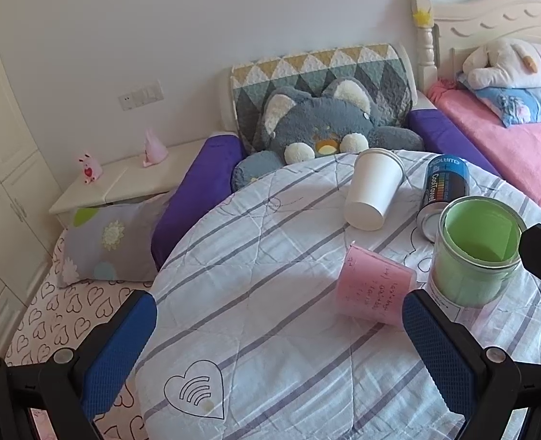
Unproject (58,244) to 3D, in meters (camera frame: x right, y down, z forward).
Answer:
(-1.085, 0.139, 1.235)

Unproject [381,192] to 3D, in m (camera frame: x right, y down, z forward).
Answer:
(0.133, -0.032, 0.338)

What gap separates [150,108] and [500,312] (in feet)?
4.912

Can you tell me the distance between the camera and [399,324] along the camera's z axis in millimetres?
240

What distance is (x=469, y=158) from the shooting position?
0.641 meters

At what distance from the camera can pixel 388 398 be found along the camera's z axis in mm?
202

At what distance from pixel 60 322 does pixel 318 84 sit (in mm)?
1349

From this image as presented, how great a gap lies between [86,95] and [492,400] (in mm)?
1750

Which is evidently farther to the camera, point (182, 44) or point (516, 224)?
point (182, 44)

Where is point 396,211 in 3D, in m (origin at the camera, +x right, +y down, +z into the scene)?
(0.167, -0.010, 0.370)

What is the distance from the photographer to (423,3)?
2.637ft

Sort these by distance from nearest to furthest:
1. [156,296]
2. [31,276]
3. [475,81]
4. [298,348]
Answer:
[298,348], [156,296], [475,81], [31,276]

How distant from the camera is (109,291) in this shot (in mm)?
985

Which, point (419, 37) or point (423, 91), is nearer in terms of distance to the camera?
point (419, 37)

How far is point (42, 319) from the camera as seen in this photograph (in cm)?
93.7

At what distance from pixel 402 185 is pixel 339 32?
92.4 cm

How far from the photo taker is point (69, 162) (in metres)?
1.548

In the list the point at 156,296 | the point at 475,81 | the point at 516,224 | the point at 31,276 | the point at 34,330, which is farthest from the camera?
the point at 31,276

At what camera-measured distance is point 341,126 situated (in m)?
0.901

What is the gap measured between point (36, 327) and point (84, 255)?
412 millimetres

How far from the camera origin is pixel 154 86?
1226mm

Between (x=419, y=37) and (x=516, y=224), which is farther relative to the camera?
(x=419, y=37)

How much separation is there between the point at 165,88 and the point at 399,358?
4.539 feet
